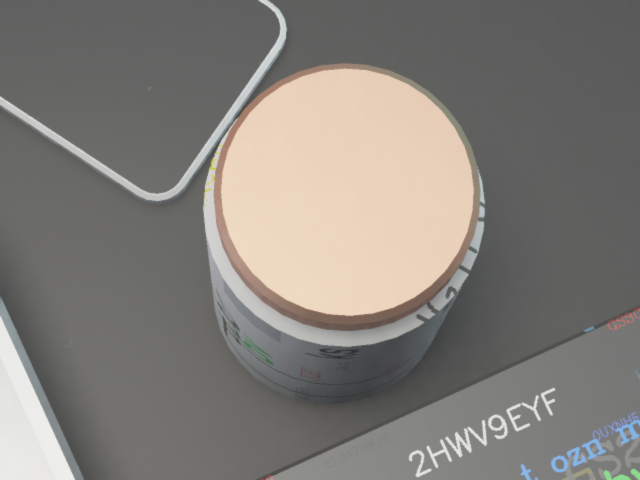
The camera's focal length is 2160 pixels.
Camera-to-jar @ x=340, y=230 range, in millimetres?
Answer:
Approximately 547mm.
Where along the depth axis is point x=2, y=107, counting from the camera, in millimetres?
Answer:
703mm, roughly.
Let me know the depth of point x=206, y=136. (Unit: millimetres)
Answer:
Maybe 699mm.
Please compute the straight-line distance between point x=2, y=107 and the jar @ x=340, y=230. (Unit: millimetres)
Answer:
Somewhere around 195mm.
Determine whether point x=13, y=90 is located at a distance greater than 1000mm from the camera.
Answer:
No
